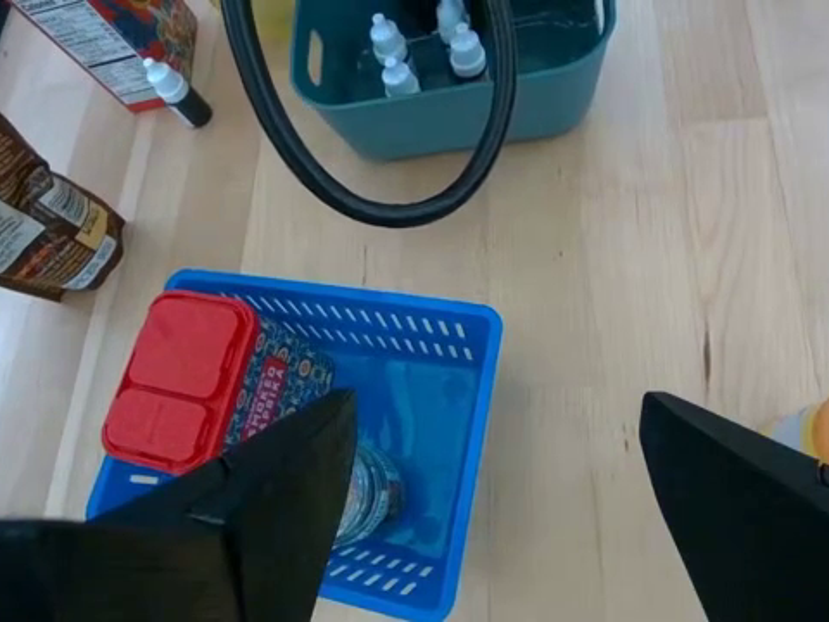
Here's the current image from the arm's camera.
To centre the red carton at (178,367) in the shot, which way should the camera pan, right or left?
left
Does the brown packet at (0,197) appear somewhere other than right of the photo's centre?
yes
